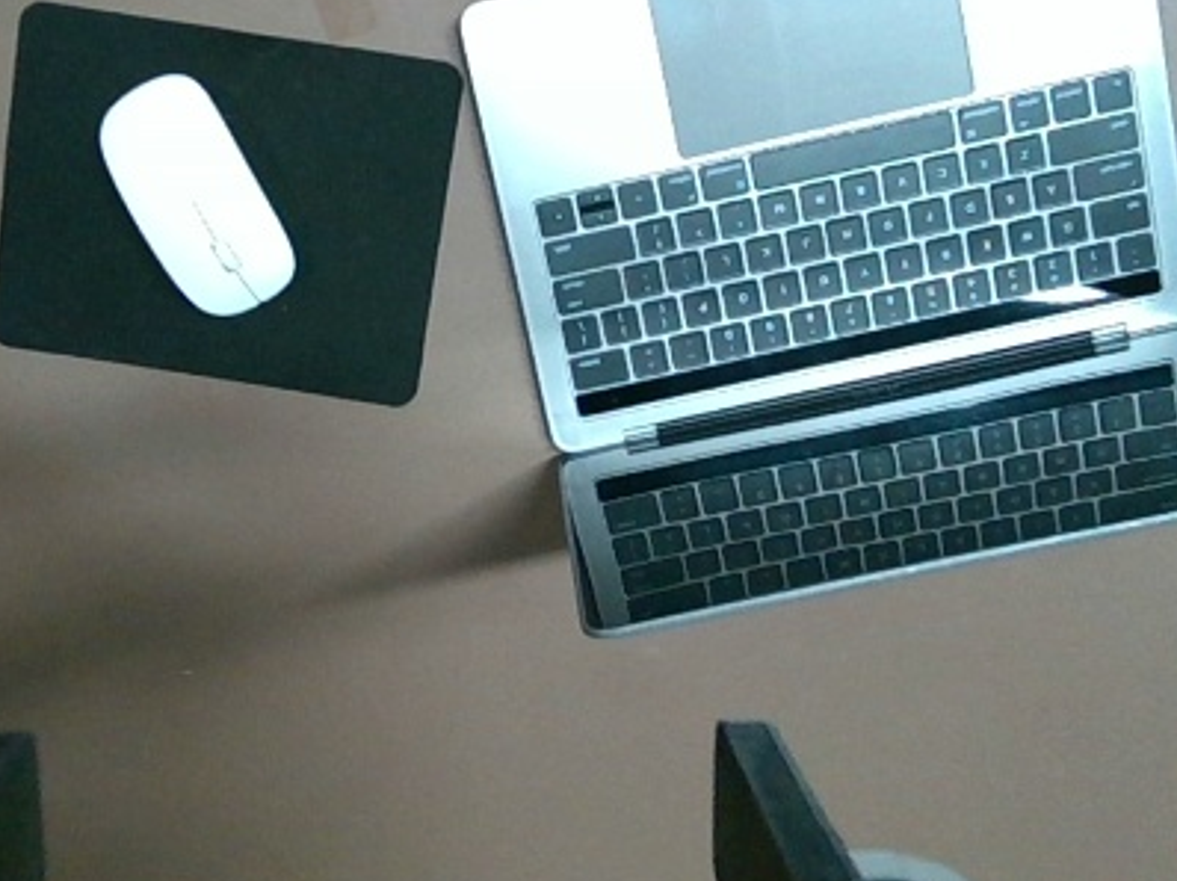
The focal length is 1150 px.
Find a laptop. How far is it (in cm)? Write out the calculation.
Pixel: (838, 167)
Endpoints: (508, 247), (1165, 95)
Apparent size = sqrt((1165 - 508)^2 + (247 - 95)^2) = 674 px
True size: about 30.0 cm
Distance from the camera = focal length * true size / apparent size = 1150 * 30.0 / 674 = 51.2 cm
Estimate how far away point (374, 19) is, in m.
0.52
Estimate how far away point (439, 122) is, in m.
0.52
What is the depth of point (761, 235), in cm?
52.0
